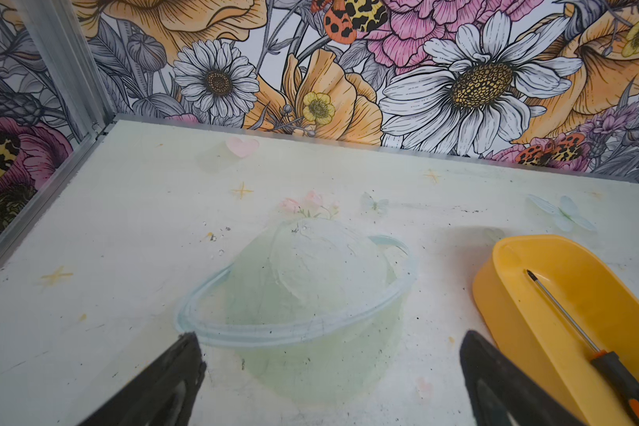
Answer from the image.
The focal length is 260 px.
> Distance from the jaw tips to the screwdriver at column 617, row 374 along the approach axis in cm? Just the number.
11.4
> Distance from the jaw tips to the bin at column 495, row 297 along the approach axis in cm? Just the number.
15.5
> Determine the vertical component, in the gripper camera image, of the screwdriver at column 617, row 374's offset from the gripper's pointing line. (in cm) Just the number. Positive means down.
20.4
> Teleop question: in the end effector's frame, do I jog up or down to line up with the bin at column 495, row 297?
down
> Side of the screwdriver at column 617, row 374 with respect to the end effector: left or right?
right
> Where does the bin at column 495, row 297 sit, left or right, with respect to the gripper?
right
